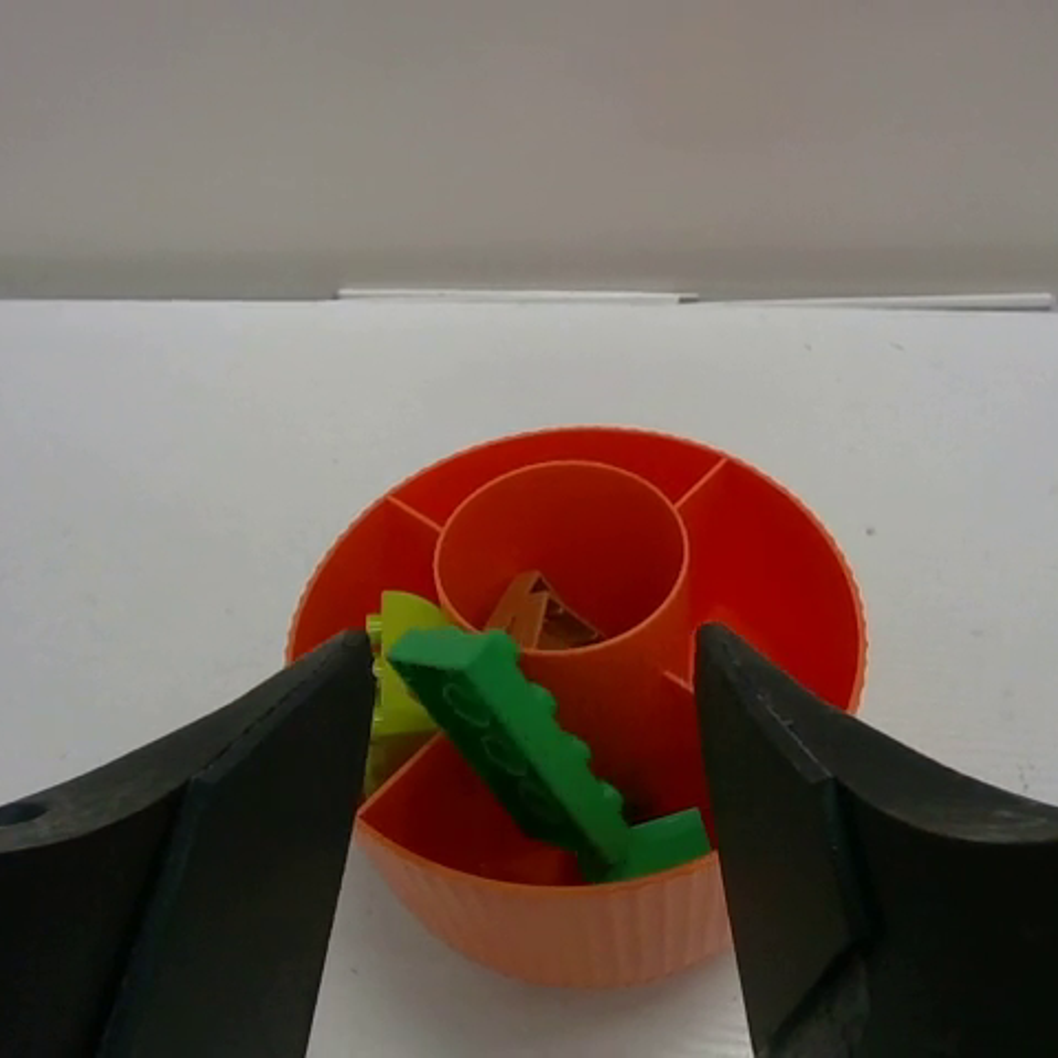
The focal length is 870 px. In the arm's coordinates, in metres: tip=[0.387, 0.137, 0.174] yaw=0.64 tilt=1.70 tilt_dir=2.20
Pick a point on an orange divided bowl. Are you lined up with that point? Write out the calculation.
Orange divided bowl: at (660, 538)
Where the gripper would land if lowered vertically: (572, 839)
Error right in the image ≈ 0.026 m
Error up in the image ≈ 0.068 m
Image right, in the arm's axes = (cos(yaw), sin(yaw)) = (cos(0.64), sin(0.64)) = (0.802, 0.597)
Image up, in the arm's axes = (-sin(yaw), cos(yaw)) = (-0.597, 0.802)
Move = error right · image right + error up · image up = 0.026 · (0.802, 0.597) + 0.068 · (-0.597, 0.802) = (-0.020, 0.070) m
Target = tip + move = (0.387, 0.137) + (-0.020, 0.070) = (0.367, 0.207) m
Distance to move = √((-0.020)² + 0.070²) = 0.073 m
Lined up (within 0.02 m)? 0.073 ≥ 0.02, so no
